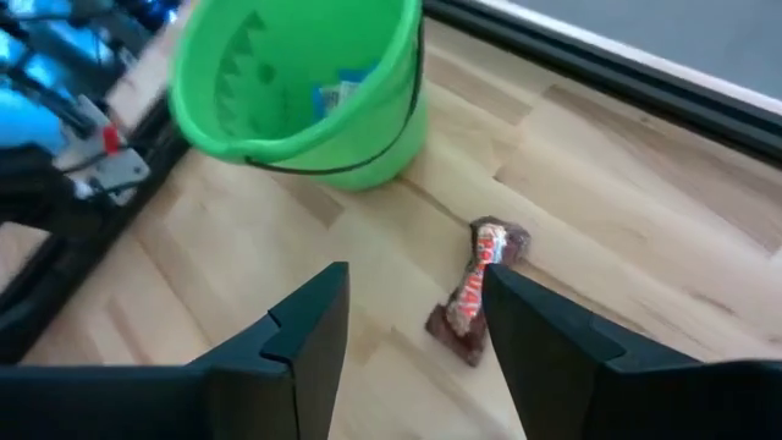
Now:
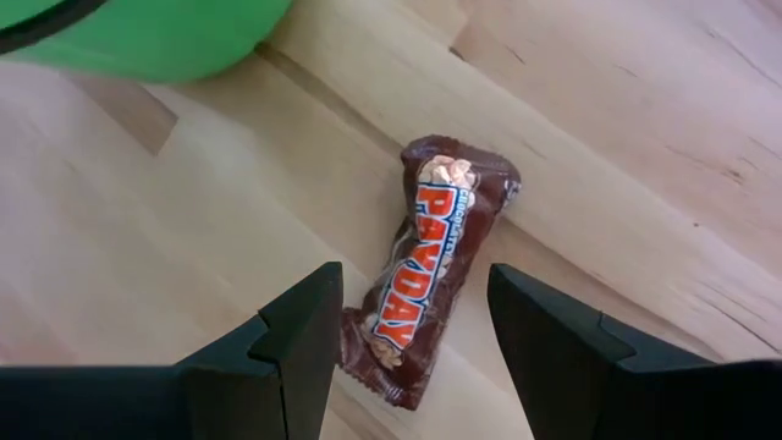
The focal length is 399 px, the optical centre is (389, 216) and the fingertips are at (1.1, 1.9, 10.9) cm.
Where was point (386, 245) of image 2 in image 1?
[459, 273]
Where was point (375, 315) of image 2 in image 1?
[455, 302]
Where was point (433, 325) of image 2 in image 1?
[486, 308]
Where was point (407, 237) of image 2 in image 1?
[472, 263]
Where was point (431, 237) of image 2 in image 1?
[485, 259]
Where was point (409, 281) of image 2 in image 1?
[475, 282]
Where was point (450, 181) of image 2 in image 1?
[494, 235]
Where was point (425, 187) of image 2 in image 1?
[481, 238]
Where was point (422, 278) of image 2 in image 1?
[479, 280]
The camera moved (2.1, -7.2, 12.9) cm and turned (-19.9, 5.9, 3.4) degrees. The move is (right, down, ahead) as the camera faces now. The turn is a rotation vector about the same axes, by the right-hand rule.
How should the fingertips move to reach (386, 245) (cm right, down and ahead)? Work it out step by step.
Match in image 1: (459, 273)
Lens distortion: small
Without the rotation = (459, 273) rotated by (19.9, -5.9, -3.4) degrees = (417, 130)
Disparity in y = 130 - 245 = -115 px
Pixels from centre = 130 - 216 = -86 px
Depth = (focal length · move down - pixels from centre · move ahead) / disparity = (399 · (-7.2) - (-86) · 12.9) / (-115) = (-2872.8 - (-1109.4)) / (-115) = -1763.4 / (-115) = 15.3 cm
Right of the camera = (x - centre x) · depth / focal length = (386 - 389) · 15.3 / 399 = -0.1 cm
Down from the camera = (y - centre y) · depth / focal length = (245 - 216) · 15.3 / 399 = 1.1 cm
From the fingertips = (right, down, depth) - fingertips = (-0.1, 1.1, 15.3) - (1.1, 1.9, 10.9) = (-1.2, -0.8, 4.4) cm
Between the fingers? no
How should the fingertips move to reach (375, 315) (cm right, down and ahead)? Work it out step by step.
Match in image 1: (455, 302)
Lens distortion: small
Without the rotation = (455, 302) rotated by (19.9, -5.9, -3.4) degrees = (413, 159)
Disparity in y = 159 - 315 = -156 px
Pixels from centre = 159 - 216 = -57 px
Depth = (focal length · move down - pixels from centre · move ahead) / disparity = (399 · (-7.2) - (-57) · 12.9) / (-156) = (-2872.8 - (-735.3)) / (-156) = -2137.5 / (-156) = 13.7 cm
Right of the camera = (x - centre x) · depth / focal length = (375 - 389) · 13.7 / 399 = -0.5 cm
Down from the camera = (y - centre y) · depth / focal length = (315 - 216) · 13.7 / 399 = 3.4 cm
From the fingertips = (right, down, depth) - fingertips = (-0.5, 3.4, 13.7) - (1.1, 1.9, 10.9) = (-1.6, 1.5, 2.8) cm
Between the fingers? no
